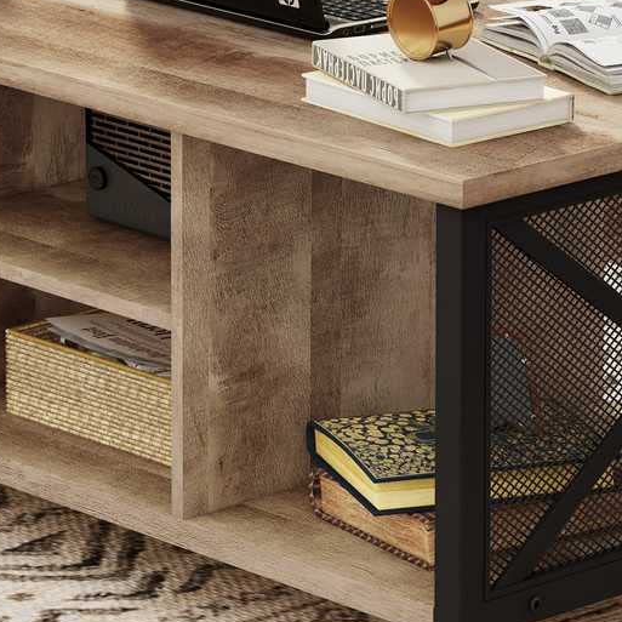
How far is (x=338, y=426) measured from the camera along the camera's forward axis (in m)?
3.85

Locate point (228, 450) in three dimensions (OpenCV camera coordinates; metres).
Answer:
(-0.07, 0.11, 3.83)

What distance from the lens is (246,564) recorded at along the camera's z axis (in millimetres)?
3753

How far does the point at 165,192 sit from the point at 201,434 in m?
0.40

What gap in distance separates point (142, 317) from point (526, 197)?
0.50 meters

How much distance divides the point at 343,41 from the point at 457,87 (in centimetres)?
21

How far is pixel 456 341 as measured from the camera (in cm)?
339

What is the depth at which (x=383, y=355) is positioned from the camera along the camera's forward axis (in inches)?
156

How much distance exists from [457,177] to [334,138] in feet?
0.63

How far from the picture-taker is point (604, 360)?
360 cm

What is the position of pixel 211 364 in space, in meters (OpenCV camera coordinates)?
(-0.08, 0.04, 3.77)

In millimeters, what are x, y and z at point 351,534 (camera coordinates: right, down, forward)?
(32, 179, 3773)

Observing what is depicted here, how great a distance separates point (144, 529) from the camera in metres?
3.89

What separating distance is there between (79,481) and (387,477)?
0.38 meters

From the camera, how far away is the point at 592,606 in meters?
3.92

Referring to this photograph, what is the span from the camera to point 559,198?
346 centimetres

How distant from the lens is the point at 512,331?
356 centimetres

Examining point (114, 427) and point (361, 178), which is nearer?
point (361, 178)

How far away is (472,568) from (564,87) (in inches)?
17.9

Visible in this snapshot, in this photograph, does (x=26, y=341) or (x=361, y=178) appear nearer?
(x=361, y=178)
